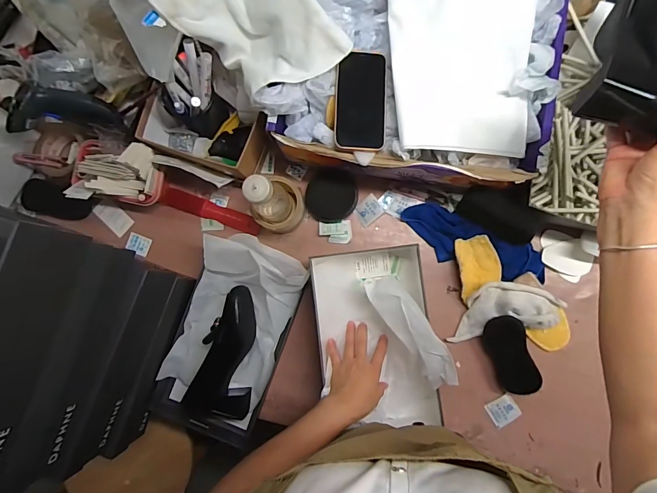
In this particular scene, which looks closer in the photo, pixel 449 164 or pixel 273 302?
pixel 449 164

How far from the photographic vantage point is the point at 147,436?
2.366 feet

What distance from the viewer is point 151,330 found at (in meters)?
0.56

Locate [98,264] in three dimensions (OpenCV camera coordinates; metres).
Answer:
(-0.261, 0.021, 0.415)

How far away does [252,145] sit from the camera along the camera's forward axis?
0.60m

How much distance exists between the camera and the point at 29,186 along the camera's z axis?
696 mm

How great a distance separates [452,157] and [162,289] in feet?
1.56

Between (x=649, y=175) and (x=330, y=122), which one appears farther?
(x=330, y=122)

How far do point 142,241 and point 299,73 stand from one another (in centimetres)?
42.9

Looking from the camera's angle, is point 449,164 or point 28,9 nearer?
point 449,164

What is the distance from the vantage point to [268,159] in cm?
69.4

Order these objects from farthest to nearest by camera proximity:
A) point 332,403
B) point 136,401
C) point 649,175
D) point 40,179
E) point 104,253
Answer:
point 40,179, point 136,401, point 332,403, point 104,253, point 649,175

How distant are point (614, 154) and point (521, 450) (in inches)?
19.52

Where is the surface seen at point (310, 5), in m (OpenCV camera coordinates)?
(-0.023, -0.317, 0.479)

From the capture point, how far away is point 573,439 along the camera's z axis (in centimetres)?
60.0

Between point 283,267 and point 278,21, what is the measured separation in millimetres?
365

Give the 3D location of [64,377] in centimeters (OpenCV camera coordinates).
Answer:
(-30.0, 14.8, 41.5)

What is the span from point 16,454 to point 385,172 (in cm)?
59.4

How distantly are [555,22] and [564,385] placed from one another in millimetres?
565

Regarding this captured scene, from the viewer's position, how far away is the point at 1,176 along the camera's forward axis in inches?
25.89

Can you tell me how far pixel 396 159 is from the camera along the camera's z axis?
0.54 meters

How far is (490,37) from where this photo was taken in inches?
20.05

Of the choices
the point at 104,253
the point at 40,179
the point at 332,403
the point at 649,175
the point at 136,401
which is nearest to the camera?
the point at 649,175
